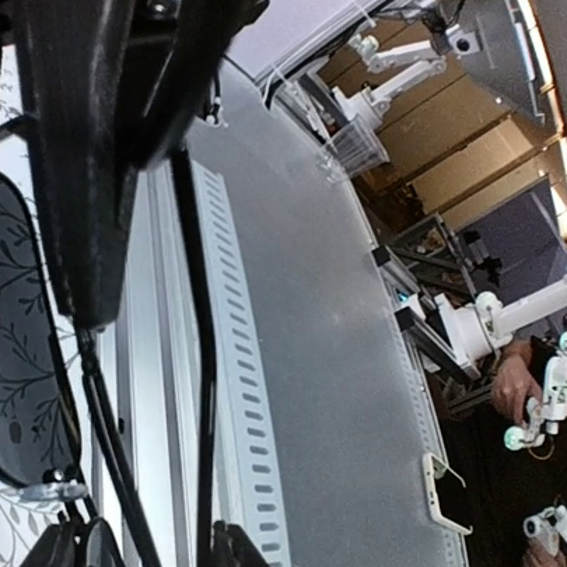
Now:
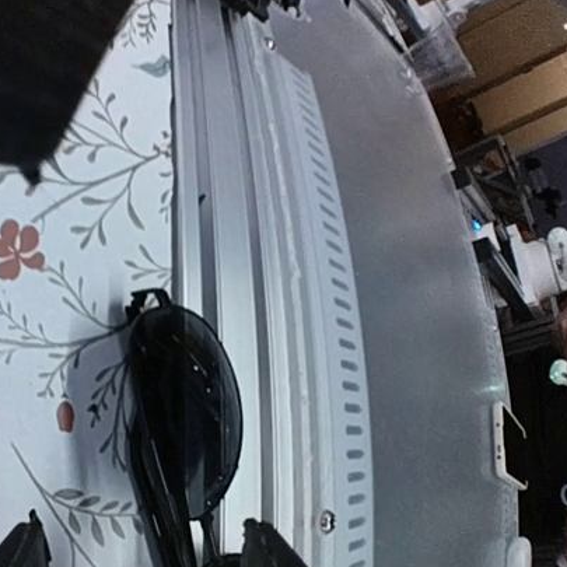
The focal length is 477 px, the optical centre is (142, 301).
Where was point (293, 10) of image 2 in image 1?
[211, 118]
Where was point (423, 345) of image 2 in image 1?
[335, 402]
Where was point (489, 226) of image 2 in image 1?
[413, 297]
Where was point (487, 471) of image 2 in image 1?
[421, 517]
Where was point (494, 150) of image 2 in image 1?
[434, 228]
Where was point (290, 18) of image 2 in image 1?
[207, 126]
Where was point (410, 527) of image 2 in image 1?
[332, 557]
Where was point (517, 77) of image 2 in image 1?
[452, 156]
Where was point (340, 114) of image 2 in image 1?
[251, 207]
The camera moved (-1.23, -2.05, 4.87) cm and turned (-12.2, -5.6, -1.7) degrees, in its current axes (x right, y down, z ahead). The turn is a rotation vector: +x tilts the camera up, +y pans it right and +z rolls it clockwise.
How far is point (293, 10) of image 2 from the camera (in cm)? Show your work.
In image 1: (211, 118)
Lens distortion: too large to triangulate
Depth ≈ 34.2 cm
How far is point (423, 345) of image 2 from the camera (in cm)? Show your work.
In image 1: (335, 402)
Lens distortion: too large to triangulate
Depth ≈ 29.7 cm
